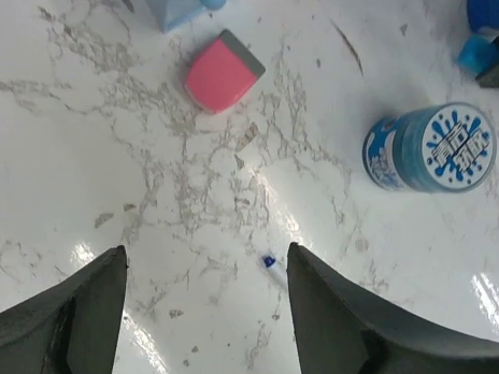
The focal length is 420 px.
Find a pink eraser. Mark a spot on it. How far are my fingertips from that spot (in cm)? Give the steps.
Where the fingertips would meet: pixel (205, 255), depth ≈ 14.9 cm
Pink eraser: pixel (227, 69), depth ≈ 30.5 cm
Forward = object depth - fingertip depth = 30.5 - 14.9 = 15.6 cm
Right of the fingertips ≈ 1.4 cm
Down from the fingertips ≈ -11.5 cm
Distance = √(forward² + right² + down²) = √(15.6² + 1.4² + (-11.5)²) = 19.4 cm
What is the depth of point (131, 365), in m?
0.324
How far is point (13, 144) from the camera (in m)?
0.299
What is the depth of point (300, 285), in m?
0.126
